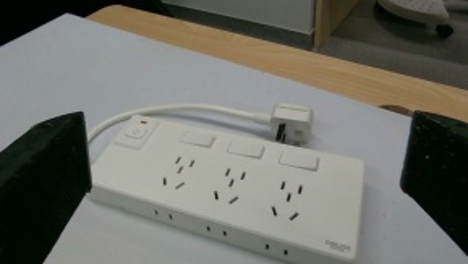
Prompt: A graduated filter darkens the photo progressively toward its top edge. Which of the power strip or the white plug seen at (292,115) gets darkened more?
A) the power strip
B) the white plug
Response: B

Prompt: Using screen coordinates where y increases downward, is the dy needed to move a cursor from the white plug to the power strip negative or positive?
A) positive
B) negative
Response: A

